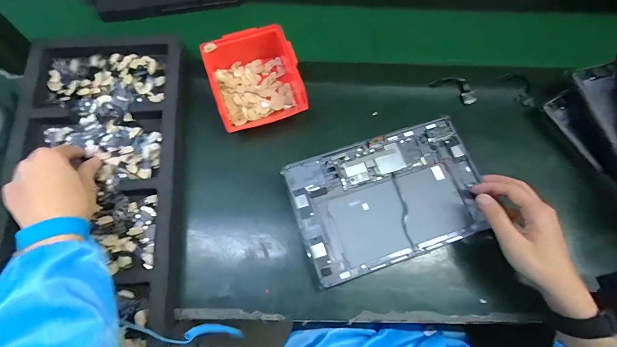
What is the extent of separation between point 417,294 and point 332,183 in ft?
0.59

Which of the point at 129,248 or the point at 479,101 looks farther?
the point at 479,101

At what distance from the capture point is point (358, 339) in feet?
1.54

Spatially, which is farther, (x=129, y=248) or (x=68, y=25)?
(x=68, y=25)

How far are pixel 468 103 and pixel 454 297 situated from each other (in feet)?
0.94

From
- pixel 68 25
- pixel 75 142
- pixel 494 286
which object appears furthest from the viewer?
pixel 68 25

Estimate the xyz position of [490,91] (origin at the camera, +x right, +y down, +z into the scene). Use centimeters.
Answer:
(27.3, -12.4, 48.3)

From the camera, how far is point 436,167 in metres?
0.45

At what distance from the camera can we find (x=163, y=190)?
1.373 feet

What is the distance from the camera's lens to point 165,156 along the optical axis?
0.44 metres

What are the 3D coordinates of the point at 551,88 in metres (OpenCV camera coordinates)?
(0.339, -0.118, 0.450)

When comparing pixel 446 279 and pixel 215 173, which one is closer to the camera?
pixel 446 279

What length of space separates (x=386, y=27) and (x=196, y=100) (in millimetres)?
440

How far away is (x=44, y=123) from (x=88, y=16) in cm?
19.9

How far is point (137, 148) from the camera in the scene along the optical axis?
1.500ft

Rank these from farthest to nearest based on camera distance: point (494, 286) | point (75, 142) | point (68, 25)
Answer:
point (68, 25)
point (75, 142)
point (494, 286)

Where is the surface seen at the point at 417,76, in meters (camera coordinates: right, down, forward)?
(0.170, -0.151, 0.501)

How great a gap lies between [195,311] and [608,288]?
1.541 feet

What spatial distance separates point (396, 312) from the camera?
0.41 m

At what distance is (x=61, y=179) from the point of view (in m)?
0.36

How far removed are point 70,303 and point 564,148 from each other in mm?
622

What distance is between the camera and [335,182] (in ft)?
1.45

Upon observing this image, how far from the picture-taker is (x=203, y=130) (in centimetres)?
49.4
